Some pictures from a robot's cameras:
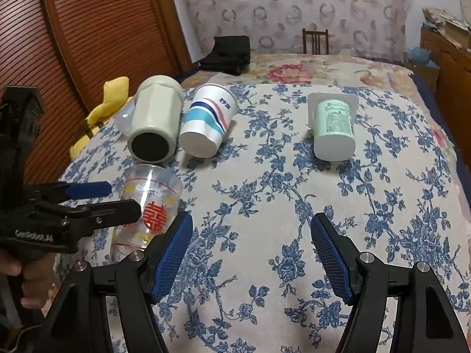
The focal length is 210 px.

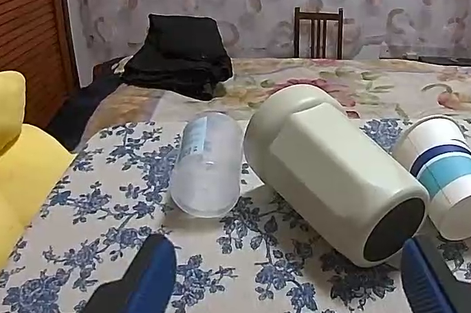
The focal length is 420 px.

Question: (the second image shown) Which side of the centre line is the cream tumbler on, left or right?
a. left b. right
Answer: b

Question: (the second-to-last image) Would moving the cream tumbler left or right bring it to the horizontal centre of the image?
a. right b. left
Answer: a

